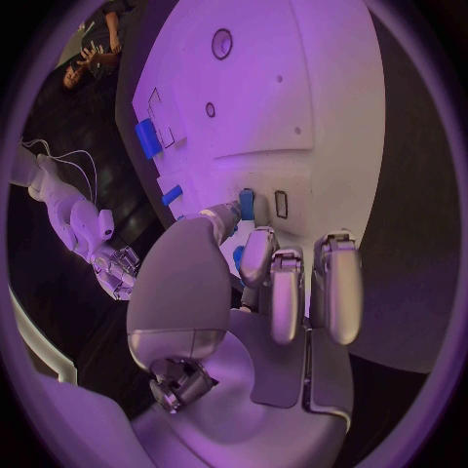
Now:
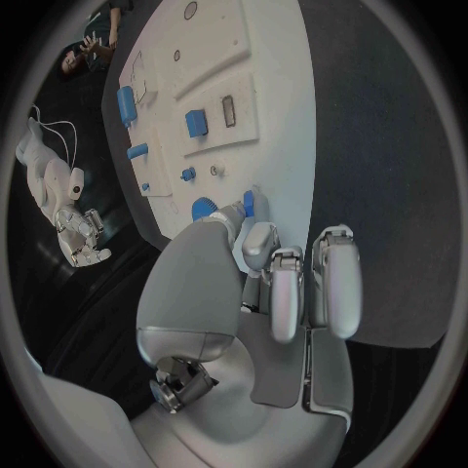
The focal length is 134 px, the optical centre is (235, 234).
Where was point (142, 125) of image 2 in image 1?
[171, 163]
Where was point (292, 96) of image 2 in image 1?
[346, 210]
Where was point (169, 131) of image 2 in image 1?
[206, 183]
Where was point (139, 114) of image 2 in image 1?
[166, 152]
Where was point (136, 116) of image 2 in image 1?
[162, 152]
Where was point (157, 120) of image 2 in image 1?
[190, 166]
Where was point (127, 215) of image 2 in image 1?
[152, 213]
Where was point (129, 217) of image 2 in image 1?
[154, 215]
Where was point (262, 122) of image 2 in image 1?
[313, 221]
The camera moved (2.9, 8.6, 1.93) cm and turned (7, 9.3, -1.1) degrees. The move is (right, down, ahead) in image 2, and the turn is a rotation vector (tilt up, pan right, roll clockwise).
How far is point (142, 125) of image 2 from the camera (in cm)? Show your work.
Match in image 1: (171, 163)
Lens distortion: too large to triangulate
Depth ≈ 18.8 cm
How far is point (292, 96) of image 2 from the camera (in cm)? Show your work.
Match in image 1: (346, 210)
Lens distortion: too large to triangulate
Depth ≈ 7.9 cm
